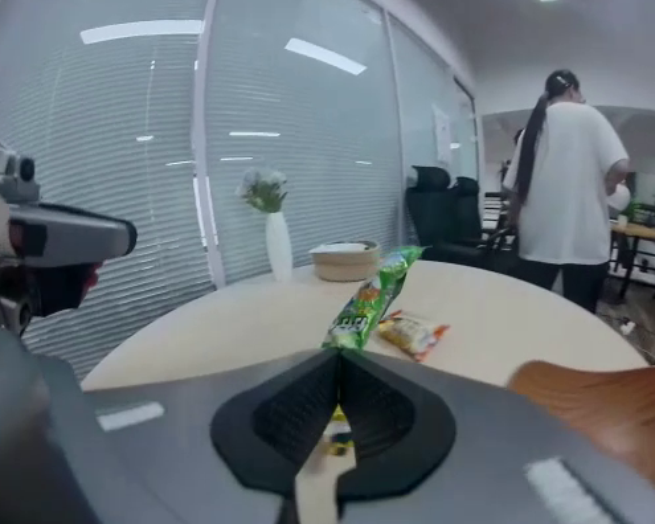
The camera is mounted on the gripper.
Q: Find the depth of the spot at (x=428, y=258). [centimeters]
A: Close to 108 cm.
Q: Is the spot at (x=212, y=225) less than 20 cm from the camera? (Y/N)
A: N
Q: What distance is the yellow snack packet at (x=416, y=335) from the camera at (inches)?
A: The camera is 11 in from the yellow snack packet at (x=416, y=335).
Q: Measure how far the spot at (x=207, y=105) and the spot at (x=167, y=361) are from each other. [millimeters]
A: It's about 739 mm.
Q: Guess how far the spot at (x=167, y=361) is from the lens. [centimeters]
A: Estimated at 29 cm.
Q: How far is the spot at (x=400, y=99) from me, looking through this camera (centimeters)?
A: 100 cm, roughly.
